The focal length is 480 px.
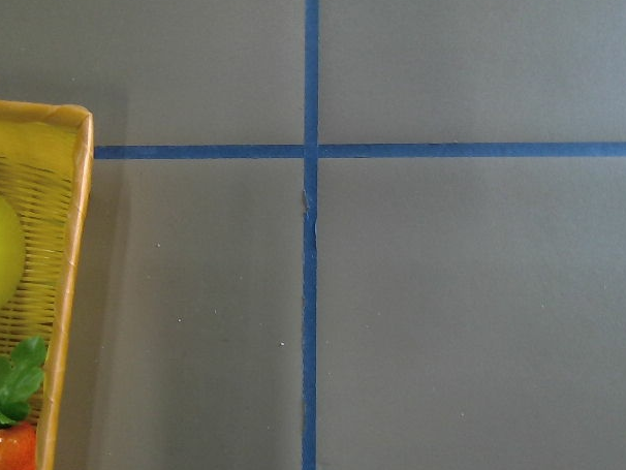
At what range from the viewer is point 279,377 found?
35.0 centimetres

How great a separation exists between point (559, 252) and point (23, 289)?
15.45 inches

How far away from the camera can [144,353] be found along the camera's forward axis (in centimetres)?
35.4

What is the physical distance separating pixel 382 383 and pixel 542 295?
0.428ft

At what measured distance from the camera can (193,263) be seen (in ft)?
1.16

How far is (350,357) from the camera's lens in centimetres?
34.8

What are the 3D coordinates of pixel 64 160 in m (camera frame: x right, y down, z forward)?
(-0.174, -0.052, 0.333)

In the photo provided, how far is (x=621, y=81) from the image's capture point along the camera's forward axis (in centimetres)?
34.1

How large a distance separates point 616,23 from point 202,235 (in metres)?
0.34

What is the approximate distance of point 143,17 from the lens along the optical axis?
360 millimetres

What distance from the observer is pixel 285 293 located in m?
0.35

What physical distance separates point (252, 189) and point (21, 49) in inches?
8.33

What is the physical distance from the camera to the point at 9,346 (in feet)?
1.16

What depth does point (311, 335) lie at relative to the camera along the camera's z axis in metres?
0.35

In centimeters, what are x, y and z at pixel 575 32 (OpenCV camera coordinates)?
(19.0, -14.6, 34.3)

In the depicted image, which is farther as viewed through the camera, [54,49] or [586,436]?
[54,49]

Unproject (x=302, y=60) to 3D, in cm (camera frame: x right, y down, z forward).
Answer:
(-0.8, -13.0, 35.3)

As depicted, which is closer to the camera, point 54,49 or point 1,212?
point 1,212

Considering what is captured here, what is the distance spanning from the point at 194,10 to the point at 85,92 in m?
0.10

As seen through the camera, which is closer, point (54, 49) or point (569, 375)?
point (569, 375)

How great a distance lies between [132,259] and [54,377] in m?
0.10
